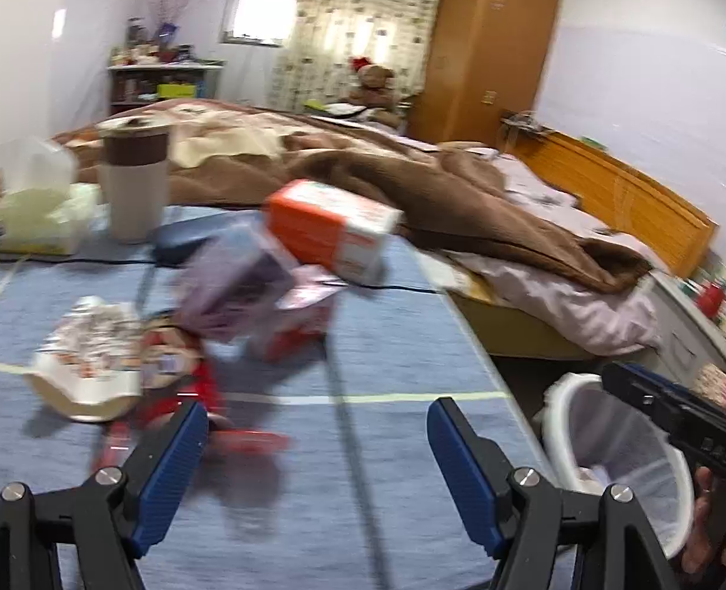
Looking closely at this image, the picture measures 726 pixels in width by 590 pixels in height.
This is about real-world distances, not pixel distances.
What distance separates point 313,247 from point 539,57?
2.292 m

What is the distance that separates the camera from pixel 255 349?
266 mm

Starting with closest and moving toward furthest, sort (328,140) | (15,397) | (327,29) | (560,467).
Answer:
(15,397) < (560,467) < (328,140) < (327,29)

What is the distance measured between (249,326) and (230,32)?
8.919ft

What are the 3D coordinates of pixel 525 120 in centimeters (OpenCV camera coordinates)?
(96.0, -99.0, 176.2)

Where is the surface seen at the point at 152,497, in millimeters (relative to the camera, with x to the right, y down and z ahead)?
(-46, 46, 62)

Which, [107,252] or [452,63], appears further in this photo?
[452,63]

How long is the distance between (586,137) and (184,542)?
6.767 feet

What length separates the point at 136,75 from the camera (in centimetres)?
172.2

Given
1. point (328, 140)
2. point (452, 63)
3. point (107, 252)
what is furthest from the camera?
point (452, 63)

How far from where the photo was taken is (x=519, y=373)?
1172 mm

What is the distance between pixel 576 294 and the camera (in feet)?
2.481

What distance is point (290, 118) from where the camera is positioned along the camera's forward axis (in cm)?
153.5

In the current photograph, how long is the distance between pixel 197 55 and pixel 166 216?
2462 millimetres

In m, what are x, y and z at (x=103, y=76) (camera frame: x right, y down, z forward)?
(-1.557, -1.417, 1.529)

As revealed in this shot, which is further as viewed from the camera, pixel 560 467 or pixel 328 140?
pixel 328 140

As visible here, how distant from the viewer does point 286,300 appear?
251 mm

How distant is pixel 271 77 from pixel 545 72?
74.06 inches

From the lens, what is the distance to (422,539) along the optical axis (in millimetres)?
178

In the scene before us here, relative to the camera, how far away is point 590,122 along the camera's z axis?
57.72 inches

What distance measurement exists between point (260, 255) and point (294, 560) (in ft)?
0.548

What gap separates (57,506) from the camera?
1.96 inches

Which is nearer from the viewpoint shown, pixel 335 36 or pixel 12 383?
pixel 12 383
